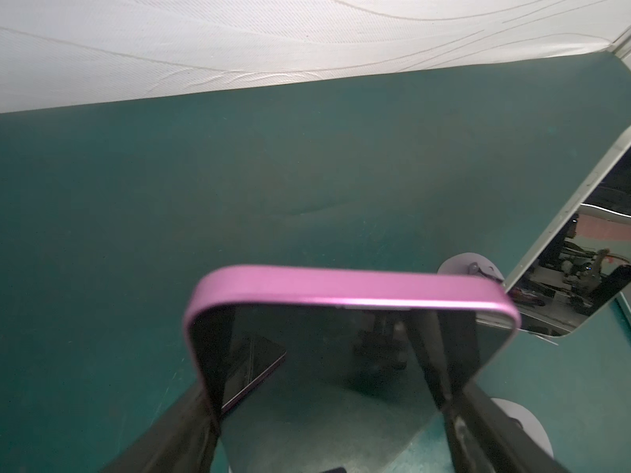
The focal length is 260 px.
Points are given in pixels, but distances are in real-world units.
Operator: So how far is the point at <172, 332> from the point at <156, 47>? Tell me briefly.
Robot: approx 244 millimeters
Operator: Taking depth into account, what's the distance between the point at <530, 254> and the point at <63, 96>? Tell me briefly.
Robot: About 413 millimeters apart.
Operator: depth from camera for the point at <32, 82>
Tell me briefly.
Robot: Maybe 249 millimeters.
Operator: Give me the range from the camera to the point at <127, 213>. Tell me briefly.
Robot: The camera is 238 millimeters from the point at <127, 213>.
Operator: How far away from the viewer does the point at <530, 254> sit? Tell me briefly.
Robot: Its depth is about 160 millimeters.
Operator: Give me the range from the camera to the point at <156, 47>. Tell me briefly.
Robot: 256 millimeters or so.
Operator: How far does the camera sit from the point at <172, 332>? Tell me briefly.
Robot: 211 millimeters.
